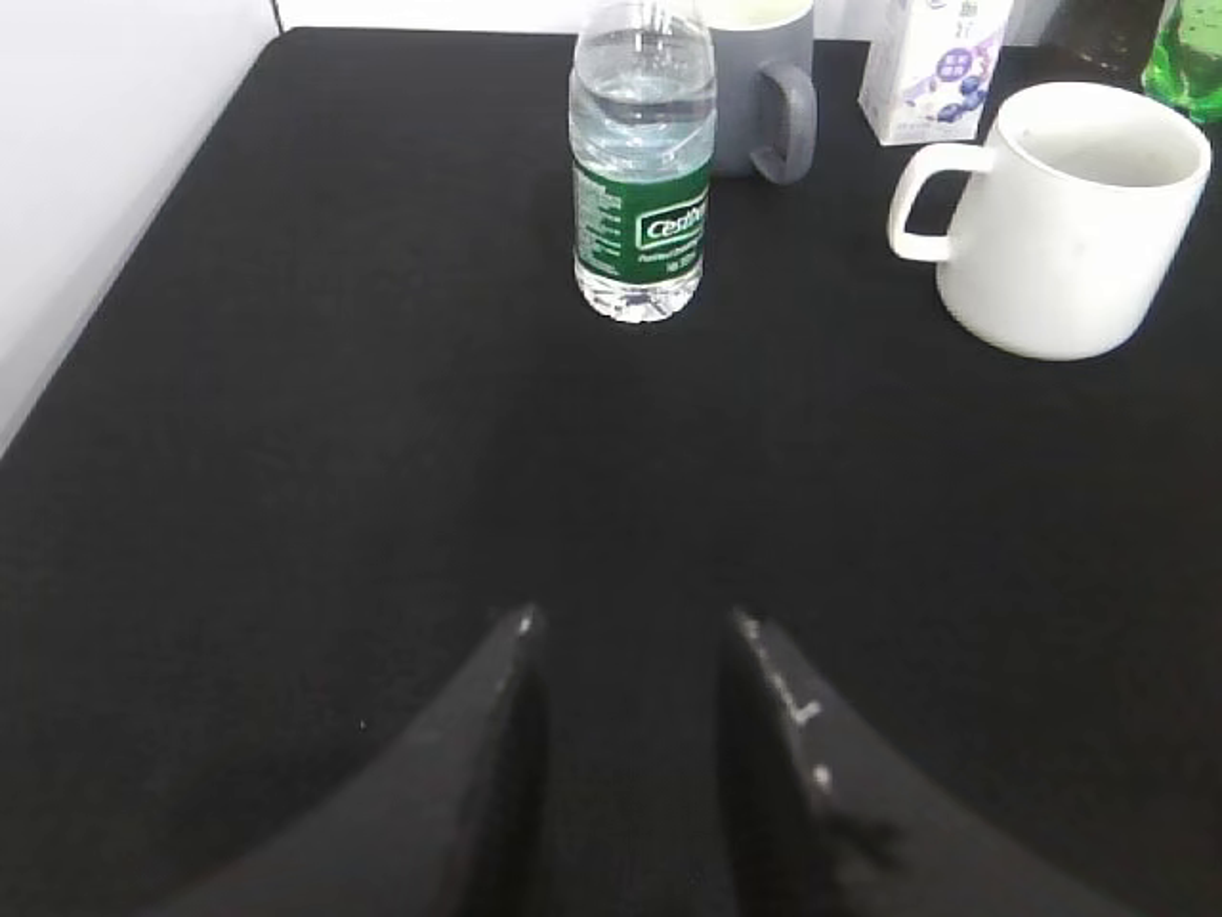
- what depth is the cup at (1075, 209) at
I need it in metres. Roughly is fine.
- The distance from the camera to the cup at (1075, 209) is 0.37 metres.
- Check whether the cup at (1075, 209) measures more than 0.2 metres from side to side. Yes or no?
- No.
